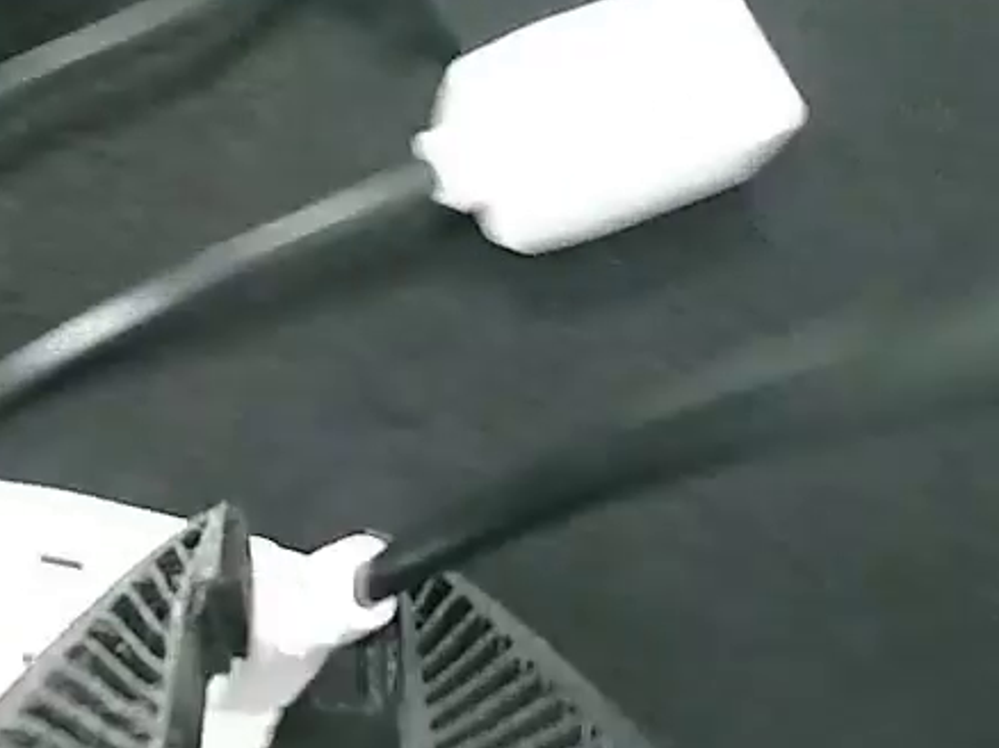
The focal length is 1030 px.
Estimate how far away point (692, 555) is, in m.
0.156
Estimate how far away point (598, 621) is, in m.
0.152
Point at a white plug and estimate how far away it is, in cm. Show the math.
Location: (628, 106)
Edge pixels: (435, 178), (773, 53)
Size in the image = √((773 - 435)² + (178 - 53)²) = 360 px
Real size ≈ 5.4 cm
Depth = focal length · real size / size in the image = 1030 · 5.4 / 360 = 15.4 cm
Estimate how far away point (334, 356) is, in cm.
15.7
